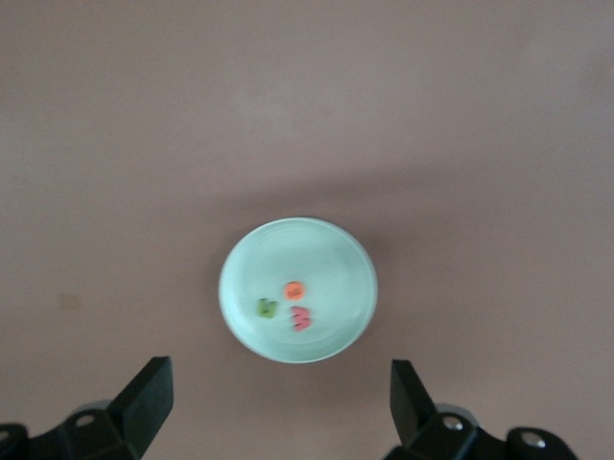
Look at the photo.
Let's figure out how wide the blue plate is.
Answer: That'd be about 0.20 m.
